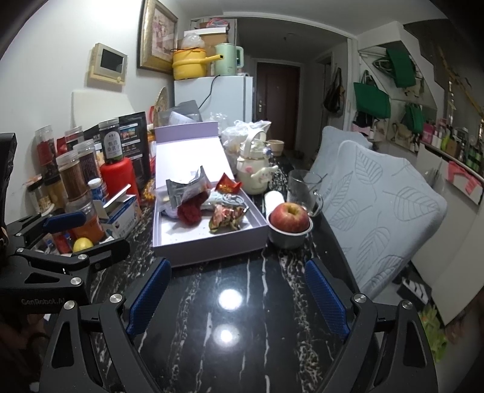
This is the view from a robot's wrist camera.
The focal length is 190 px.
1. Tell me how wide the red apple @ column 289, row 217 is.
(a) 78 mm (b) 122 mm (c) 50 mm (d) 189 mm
a
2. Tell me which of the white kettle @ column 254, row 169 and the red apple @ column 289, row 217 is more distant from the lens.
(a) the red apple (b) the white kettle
b
